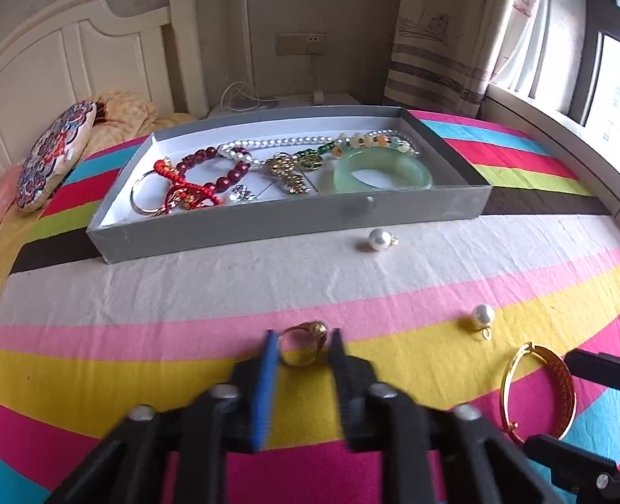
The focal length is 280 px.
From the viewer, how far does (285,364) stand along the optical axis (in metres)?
0.122

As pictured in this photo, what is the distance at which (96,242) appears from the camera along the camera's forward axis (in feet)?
0.488

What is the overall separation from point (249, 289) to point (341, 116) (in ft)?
0.754

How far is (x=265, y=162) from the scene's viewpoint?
0.753 feet

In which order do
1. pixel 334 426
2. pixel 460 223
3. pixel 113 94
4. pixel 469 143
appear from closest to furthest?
pixel 334 426 < pixel 460 223 < pixel 469 143 < pixel 113 94

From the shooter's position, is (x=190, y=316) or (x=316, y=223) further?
(x=316, y=223)

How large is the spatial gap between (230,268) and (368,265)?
0.083 m

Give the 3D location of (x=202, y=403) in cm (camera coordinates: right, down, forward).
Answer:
(-3.2, 4.5, 6.9)

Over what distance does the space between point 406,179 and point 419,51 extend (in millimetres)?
657

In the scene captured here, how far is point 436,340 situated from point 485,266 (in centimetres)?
7.4

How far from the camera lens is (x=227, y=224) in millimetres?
163

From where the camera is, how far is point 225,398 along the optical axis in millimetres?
72

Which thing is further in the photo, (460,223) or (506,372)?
(460,223)

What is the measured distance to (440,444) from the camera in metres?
0.059

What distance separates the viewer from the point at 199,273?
160mm

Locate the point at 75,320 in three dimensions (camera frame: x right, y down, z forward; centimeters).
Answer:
(-15.6, 4.3, 13.3)

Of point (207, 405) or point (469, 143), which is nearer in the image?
point (207, 405)

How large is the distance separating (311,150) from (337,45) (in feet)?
2.857

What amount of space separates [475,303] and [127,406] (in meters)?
0.200

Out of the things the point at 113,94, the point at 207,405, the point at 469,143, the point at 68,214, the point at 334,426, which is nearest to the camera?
the point at 207,405

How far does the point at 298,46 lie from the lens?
31.20 inches

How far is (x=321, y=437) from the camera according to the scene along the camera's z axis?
0.099 metres

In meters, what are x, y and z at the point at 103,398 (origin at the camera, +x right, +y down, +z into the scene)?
(-0.109, 0.075, 0.102)
